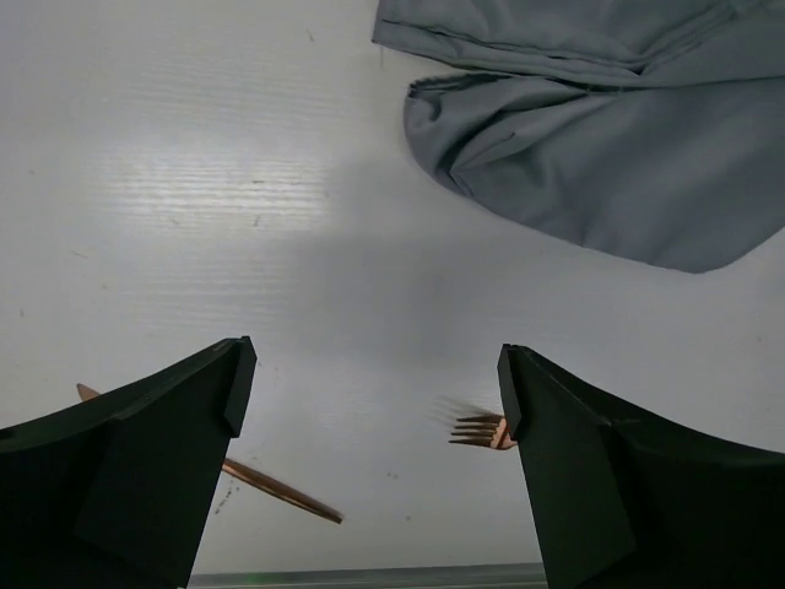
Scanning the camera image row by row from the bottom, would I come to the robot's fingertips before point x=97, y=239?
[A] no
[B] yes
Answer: B
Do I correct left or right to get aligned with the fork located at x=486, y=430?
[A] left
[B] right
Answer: B
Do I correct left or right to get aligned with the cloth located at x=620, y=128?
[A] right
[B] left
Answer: A
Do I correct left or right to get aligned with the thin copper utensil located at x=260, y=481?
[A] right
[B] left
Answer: B
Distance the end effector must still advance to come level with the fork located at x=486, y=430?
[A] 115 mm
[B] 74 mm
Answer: B
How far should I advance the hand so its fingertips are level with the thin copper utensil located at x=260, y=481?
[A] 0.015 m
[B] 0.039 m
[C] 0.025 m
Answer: B
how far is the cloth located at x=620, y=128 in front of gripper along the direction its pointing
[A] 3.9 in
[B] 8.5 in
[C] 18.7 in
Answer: B
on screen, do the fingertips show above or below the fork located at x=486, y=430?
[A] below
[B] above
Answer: B
